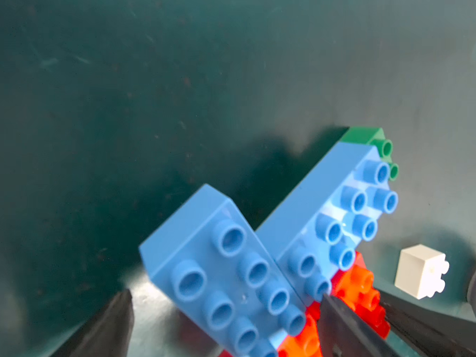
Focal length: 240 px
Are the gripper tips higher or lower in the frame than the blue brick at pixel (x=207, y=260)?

Lower

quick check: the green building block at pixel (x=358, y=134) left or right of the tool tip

Right

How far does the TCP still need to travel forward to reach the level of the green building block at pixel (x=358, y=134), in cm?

6.7 centimeters

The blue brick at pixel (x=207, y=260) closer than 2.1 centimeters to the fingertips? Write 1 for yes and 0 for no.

0

